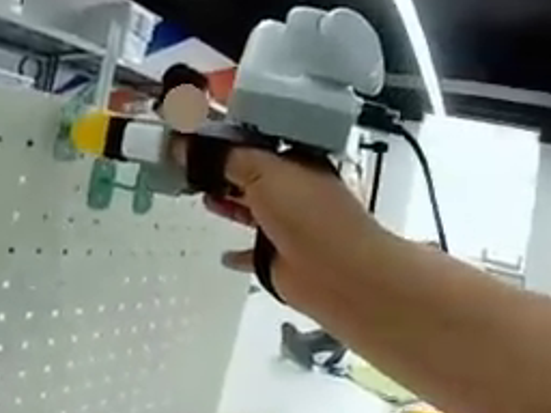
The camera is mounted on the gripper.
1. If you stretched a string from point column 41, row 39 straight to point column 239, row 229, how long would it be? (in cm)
238.2
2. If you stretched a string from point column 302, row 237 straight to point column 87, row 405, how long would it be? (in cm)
30.1
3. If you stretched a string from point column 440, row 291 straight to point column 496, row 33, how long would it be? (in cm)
430.3
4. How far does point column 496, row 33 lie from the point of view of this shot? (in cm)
363.4
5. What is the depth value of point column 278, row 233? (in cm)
21.7
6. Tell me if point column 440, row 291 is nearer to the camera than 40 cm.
yes
